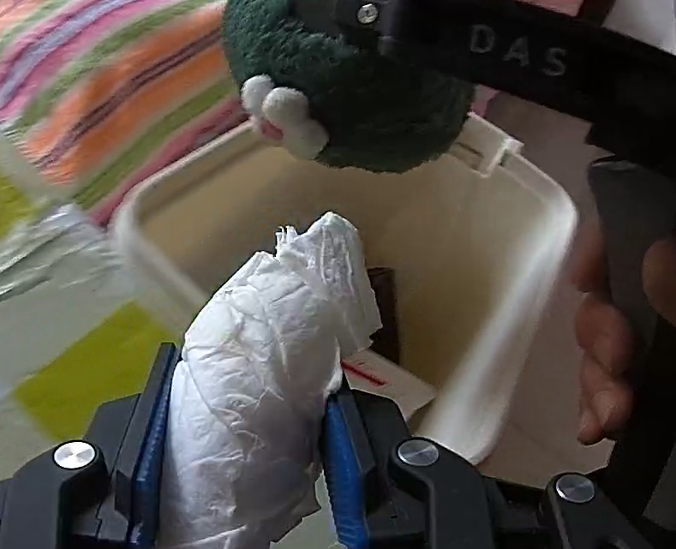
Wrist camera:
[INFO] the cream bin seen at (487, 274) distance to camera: 34.1 centimetres
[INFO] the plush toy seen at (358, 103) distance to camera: 15.5 centimetres
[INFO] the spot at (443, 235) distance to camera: 35.3 centimetres
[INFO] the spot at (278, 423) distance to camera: 9.2 centimetres
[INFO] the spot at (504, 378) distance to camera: 20.9 centimetres
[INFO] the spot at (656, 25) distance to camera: 163.5 centimetres
